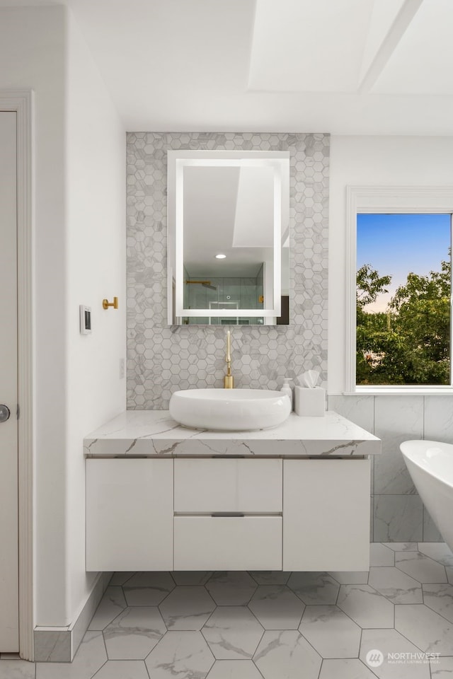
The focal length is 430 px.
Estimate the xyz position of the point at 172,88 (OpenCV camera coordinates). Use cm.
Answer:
(-25, -118, 201)

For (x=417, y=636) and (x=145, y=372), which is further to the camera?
(x=145, y=372)

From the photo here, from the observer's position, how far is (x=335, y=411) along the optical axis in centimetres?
248

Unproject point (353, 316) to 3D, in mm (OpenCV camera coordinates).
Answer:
(739, -134, 2490)

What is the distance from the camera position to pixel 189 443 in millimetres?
1747

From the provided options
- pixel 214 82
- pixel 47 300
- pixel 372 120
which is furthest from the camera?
pixel 372 120

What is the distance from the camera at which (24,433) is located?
5.12 ft

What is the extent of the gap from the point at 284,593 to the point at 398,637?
0.52 metres

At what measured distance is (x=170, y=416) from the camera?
7.39 ft

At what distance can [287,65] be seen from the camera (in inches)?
77.7

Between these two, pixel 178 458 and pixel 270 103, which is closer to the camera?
pixel 178 458

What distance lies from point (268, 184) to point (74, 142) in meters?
1.15

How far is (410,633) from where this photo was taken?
1.76m

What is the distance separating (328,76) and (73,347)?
5.59 ft

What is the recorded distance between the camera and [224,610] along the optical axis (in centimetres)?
191

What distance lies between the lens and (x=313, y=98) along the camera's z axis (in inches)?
82.8

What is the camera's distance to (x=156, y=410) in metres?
2.44

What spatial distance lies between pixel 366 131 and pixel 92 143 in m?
1.53

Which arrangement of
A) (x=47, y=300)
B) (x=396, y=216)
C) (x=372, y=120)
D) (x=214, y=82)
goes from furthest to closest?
(x=396, y=216), (x=372, y=120), (x=214, y=82), (x=47, y=300)

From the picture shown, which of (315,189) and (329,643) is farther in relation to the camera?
(315,189)

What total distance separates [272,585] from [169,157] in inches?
91.4

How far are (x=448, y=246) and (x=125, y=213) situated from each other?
2.00 meters

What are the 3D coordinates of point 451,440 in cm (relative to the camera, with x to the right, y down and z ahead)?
(132, 59, 252)
